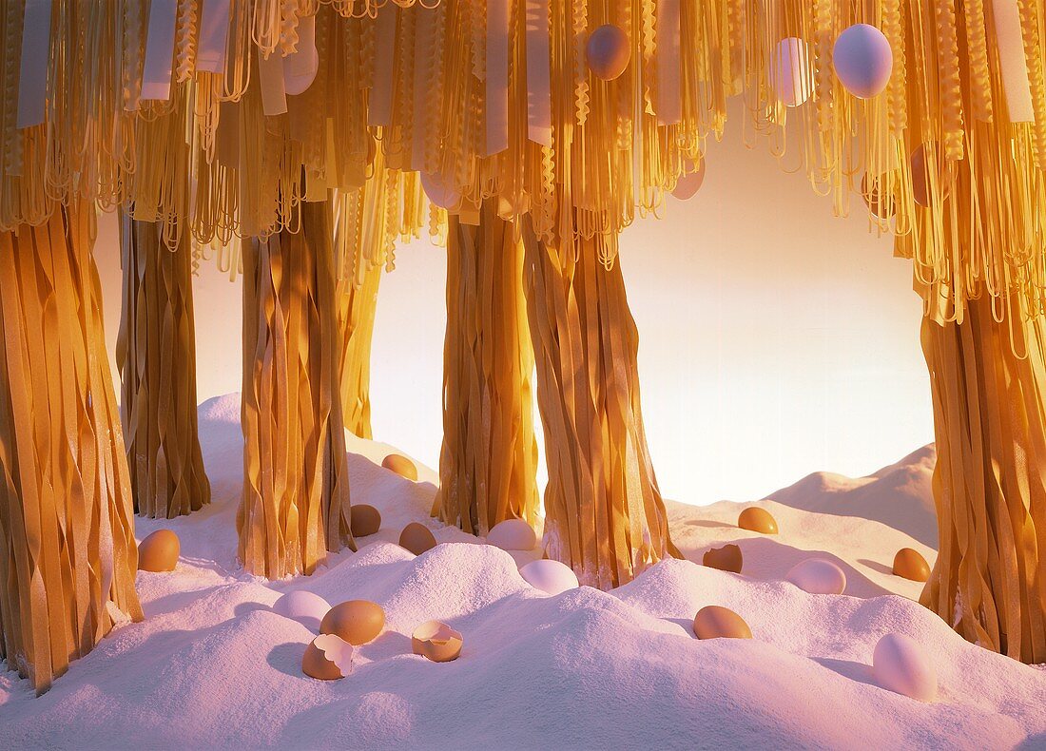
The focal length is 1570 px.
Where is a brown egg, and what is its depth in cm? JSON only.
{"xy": [355, 622], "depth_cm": 126.9}
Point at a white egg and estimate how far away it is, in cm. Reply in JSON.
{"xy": [863, 60], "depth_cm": 116.3}
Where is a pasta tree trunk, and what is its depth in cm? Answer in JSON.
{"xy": [293, 403], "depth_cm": 155.4}
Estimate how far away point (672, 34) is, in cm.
129.6
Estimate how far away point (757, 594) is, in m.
1.406
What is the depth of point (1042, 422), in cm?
134.9
